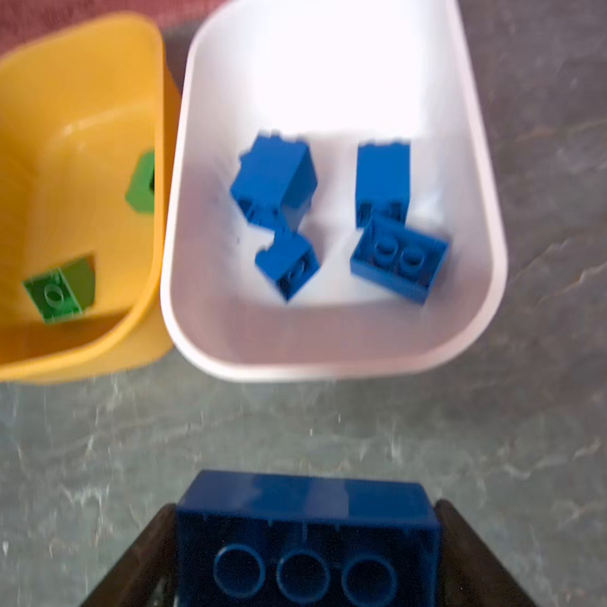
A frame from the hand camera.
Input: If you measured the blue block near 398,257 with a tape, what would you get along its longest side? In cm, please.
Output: 4.8 centimetres.
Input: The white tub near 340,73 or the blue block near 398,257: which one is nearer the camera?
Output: The blue block.
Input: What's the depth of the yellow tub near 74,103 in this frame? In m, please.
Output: 0.313 metres.
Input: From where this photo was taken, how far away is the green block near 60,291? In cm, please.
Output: 25.3 centimetres.
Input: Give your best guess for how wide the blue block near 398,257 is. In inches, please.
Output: 1.4 inches.
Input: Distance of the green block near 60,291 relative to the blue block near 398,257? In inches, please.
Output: 8.9 inches.
